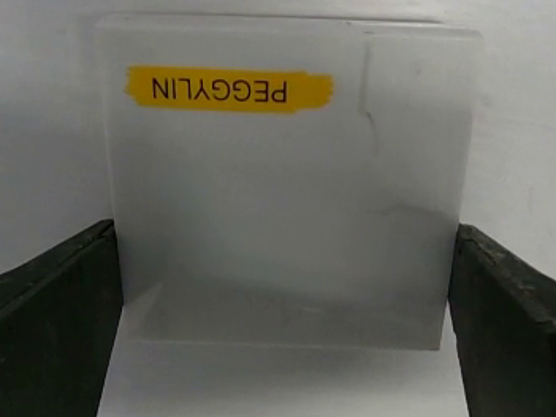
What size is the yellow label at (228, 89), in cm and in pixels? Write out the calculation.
Real size ≈ 4.0 cm
Opposite edges: (127, 85), (331, 94)
Size in pixels = sqrt((331 - 127)^2 + (94 - 85)^2) = 204 px
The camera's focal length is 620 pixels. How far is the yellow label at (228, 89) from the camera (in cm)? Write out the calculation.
Distance from the camera = focal length * real size / size in pixels = 620 * 4.0 / 204 = 12.2 cm
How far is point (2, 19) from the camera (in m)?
0.13
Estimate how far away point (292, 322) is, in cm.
14.5
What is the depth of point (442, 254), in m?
0.14
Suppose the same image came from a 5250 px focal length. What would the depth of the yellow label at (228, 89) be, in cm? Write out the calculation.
Distance from the camera = focal length * real size / size in pixels = 5250 * 4.0 / 204 = 102.9 cm
